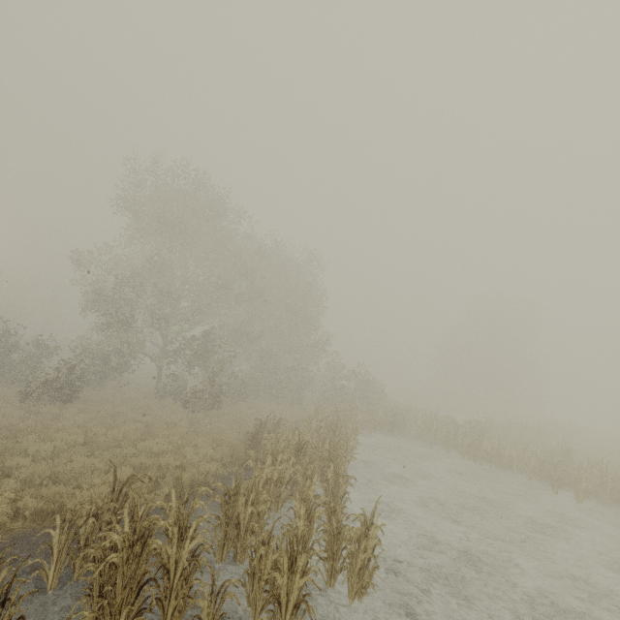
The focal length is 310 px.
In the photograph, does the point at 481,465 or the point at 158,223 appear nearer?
the point at 481,465

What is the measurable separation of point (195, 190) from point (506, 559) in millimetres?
24863

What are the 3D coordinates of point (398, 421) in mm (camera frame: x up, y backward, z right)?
(-8426, -23344, 6675)

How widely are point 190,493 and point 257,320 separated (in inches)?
852

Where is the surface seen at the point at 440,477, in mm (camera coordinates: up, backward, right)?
(-7757, -14391, 6049)

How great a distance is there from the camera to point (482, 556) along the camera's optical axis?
328 inches

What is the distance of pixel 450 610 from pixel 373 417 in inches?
606

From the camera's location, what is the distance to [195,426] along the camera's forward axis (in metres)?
15.4

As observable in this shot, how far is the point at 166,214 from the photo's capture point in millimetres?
20812

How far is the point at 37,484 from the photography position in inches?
321

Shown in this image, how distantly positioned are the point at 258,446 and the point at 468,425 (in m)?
14.5

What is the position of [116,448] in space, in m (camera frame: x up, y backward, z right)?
(-4.97, -11.17, -6.96)

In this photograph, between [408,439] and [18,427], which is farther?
[408,439]

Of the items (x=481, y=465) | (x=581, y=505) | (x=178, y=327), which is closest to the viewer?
(x=581, y=505)

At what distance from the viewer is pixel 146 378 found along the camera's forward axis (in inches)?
1189

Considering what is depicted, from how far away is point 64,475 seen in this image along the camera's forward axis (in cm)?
834

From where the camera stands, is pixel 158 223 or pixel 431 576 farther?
pixel 158 223

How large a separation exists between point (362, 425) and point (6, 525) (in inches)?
822

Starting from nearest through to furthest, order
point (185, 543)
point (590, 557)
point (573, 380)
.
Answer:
point (185, 543), point (590, 557), point (573, 380)

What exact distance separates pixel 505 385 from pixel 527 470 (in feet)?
98.4

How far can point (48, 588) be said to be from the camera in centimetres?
521

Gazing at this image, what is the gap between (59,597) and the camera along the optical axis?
16.9 ft
